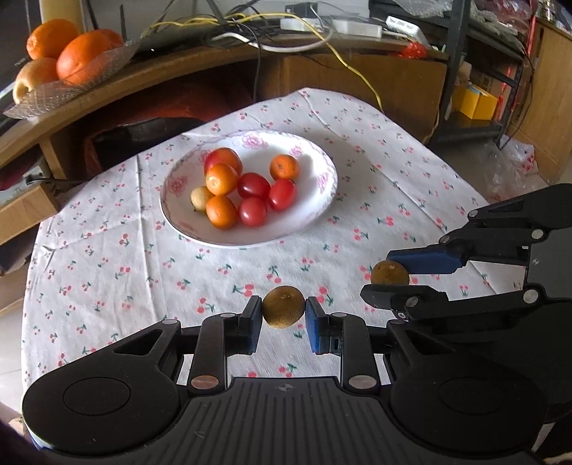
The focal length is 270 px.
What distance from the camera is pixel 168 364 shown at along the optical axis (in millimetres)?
71

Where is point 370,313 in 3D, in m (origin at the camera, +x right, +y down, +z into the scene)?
(0.069, 0.058, 0.204)

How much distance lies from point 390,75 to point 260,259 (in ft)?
1.551

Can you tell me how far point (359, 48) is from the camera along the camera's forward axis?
1.277 ft

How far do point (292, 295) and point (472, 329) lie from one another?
0.317ft

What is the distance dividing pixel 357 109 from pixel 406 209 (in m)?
0.228

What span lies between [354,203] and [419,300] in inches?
6.90

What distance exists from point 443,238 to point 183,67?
0.366 m

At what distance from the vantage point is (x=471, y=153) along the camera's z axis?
78.8 centimetres

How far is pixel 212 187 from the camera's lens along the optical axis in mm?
242

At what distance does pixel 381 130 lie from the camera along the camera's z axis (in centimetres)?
37.0

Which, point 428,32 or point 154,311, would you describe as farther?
point 428,32

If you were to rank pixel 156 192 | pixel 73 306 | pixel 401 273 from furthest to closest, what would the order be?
pixel 156 192, pixel 73 306, pixel 401 273

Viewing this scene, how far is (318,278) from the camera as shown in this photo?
0.227 meters

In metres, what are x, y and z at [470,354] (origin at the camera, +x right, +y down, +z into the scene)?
(0.056, 0.034, 0.061)

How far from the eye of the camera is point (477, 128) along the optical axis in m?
0.753

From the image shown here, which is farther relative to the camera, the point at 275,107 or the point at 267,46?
the point at 275,107

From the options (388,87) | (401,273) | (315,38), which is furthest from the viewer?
(388,87)

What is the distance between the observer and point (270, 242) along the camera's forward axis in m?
0.208

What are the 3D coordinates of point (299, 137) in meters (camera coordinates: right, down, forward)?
(0.017, -0.123, 0.300)

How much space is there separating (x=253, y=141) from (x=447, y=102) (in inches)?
23.91

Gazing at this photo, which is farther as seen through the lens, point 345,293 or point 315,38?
point 315,38

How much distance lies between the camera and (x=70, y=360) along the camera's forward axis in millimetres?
167
